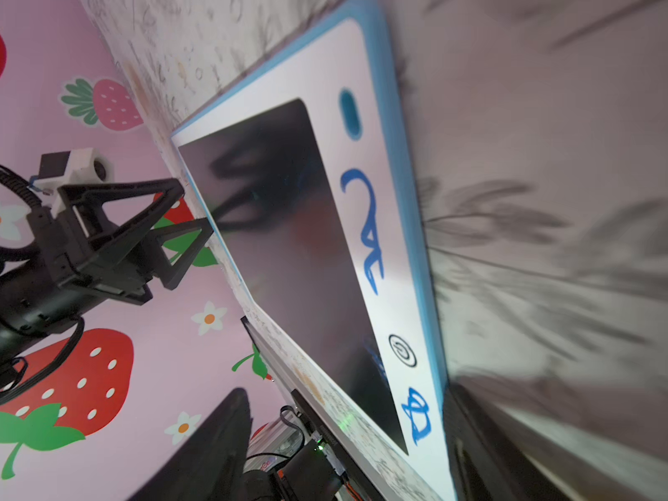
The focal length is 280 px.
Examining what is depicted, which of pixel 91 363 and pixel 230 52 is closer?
pixel 230 52

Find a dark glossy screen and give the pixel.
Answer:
[288,260]

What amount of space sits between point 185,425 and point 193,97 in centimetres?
63.0

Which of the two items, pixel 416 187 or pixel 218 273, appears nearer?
pixel 416 187

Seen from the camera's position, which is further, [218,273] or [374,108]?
[218,273]

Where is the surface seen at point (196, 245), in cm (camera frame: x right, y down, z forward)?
(-13.8, -0.5, 28.9)

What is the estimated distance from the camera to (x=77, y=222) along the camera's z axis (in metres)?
0.219

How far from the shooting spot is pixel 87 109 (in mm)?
473

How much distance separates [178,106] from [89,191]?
0.098m

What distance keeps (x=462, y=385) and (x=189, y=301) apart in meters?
0.583

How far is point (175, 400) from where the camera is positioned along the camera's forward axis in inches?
22.67

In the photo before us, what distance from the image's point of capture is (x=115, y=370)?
0.516 meters

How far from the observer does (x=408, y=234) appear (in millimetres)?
72

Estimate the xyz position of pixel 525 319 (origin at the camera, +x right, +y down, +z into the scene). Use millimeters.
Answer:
(41, 14, 58)

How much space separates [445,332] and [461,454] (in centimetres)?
3.4

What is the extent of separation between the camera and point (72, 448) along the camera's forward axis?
1.632 ft

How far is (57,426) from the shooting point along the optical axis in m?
0.483

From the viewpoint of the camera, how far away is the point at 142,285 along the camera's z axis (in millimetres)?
279
